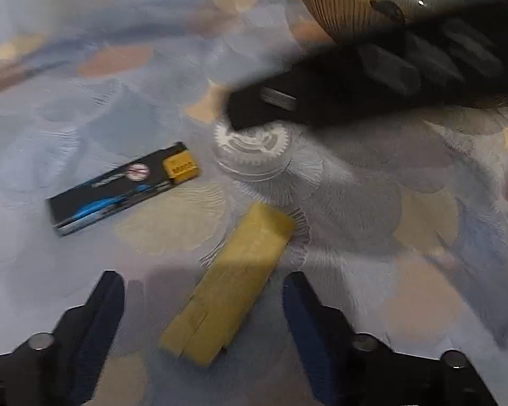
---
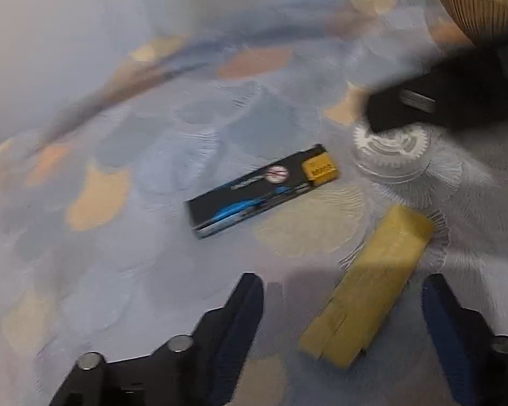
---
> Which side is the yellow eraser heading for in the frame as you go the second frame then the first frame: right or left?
left
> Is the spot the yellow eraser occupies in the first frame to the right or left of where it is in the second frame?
left
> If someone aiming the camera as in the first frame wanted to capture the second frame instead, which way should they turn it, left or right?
left
